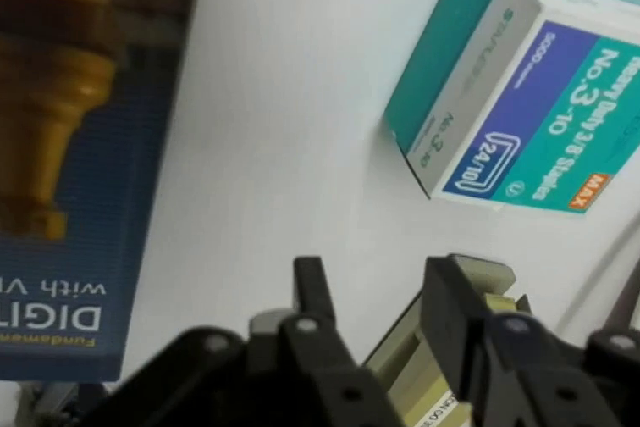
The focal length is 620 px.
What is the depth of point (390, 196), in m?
0.29
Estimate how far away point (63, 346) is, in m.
0.26
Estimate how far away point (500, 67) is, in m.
0.19
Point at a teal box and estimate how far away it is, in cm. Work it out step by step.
Location: (561, 104)
Opposite edges: (419, 39), (638, 147)
Size in the image = √((638 - 419)² + (147 - 39)²) = 244 px
Real size ≈ 8.5 cm
Depth = focal length · real size / size in the image = 620 · 8.5 / 244 = 21.6 cm
